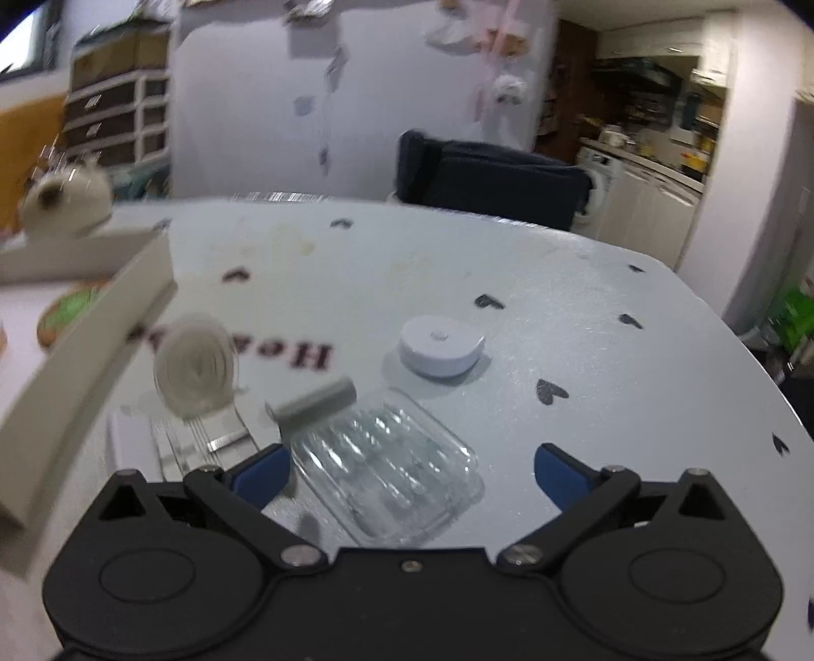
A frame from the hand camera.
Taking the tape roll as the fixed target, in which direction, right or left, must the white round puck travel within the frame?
Left
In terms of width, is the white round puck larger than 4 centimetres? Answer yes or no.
Yes
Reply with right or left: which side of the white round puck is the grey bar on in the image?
Left
